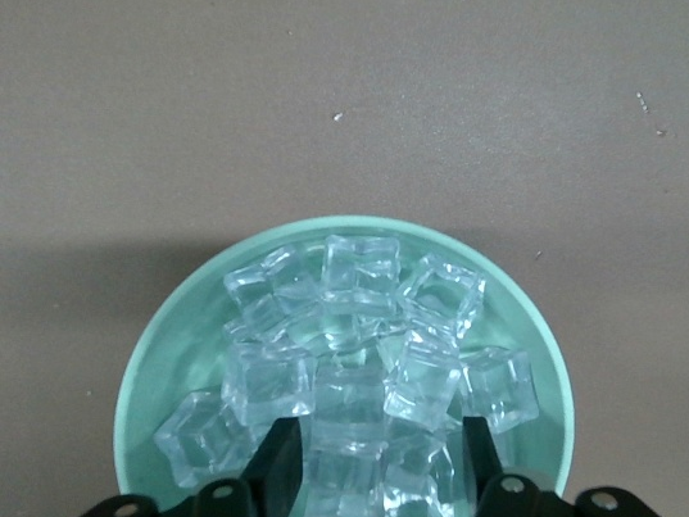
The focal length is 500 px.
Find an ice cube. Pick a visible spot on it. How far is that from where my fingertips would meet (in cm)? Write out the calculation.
Where the fingertips would meet: at (380, 441), depth ≈ 16.4 cm
Ice cube: at (361, 266), depth ≈ 16.1 cm
Ahead = object depth − fingertip depth = 16.1 − 16.4 = -0.3 cm
Right of the fingertips ≈ -0.6 cm
Down from the fingertips ≈ -5.8 cm
Total distance = √(ahead² + right² + down²) = √((-0.3)² + (-0.6)² + (-5.8)²) = 5.8 cm
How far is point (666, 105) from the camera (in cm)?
19.7
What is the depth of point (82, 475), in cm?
19.1
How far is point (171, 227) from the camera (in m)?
0.183
